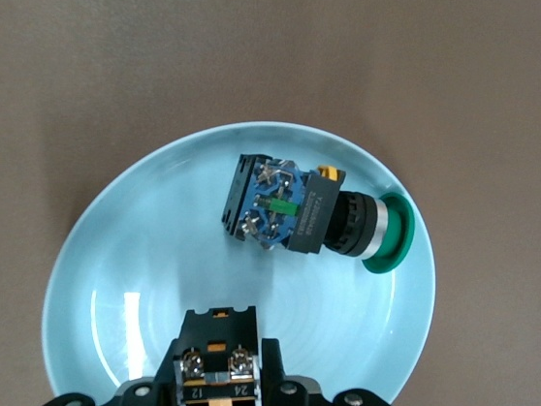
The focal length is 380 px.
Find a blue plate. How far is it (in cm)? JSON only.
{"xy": [150, 255], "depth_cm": 17.2}
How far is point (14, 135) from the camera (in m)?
0.15
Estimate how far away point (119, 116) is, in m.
0.16
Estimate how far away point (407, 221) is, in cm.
16.2
